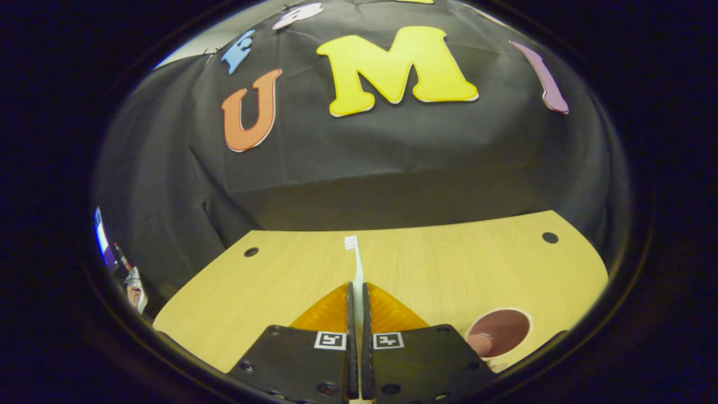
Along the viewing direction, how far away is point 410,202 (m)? About 0.45 meters from the camera.
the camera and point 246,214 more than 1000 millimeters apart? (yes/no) no
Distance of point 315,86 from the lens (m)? The depth is 0.37 meters.
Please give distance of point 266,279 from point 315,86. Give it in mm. Close to 584 millimeters.
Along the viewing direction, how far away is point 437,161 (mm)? About 373 millimeters.
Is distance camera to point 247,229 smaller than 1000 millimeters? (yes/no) yes
